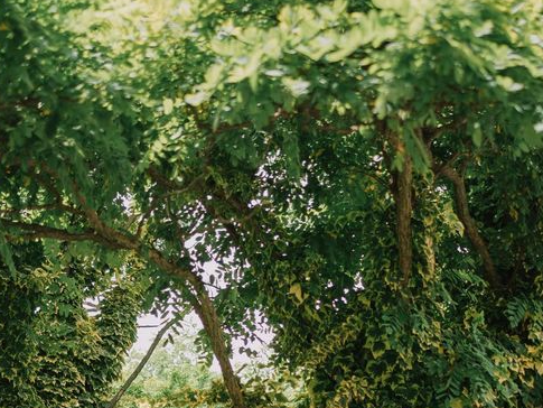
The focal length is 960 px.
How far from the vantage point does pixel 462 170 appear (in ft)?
26.7

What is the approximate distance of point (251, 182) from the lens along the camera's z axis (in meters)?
7.81

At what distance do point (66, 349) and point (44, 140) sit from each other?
684cm

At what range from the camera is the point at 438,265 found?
28.1ft

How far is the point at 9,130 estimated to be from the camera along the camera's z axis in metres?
4.99

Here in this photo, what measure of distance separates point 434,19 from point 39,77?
6.32ft

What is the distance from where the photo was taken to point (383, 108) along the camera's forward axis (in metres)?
4.14

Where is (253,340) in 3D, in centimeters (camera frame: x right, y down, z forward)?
(-18, 134, 940)

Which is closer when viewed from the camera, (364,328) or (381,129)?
(381,129)

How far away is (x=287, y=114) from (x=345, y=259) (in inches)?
107

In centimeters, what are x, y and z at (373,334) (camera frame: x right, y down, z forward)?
(82, 105, 765)

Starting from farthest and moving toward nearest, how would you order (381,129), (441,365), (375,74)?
(441,365) → (381,129) → (375,74)

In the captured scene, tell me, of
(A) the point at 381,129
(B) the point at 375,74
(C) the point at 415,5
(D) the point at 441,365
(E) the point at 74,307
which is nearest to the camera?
(C) the point at 415,5

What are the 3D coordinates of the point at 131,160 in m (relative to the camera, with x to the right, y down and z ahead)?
(-0.91, -0.28, 6.26)

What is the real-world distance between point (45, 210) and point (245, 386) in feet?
7.14

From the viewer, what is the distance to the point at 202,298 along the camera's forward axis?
7486 millimetres

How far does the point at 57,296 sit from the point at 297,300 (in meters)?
3.86

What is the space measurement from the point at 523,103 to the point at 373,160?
399cm

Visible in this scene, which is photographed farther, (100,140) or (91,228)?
(91,228)

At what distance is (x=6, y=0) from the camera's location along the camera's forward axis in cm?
426

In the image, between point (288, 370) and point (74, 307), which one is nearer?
point (288, 370)

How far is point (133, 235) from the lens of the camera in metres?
7.12

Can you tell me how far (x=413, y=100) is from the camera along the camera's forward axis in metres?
4.72
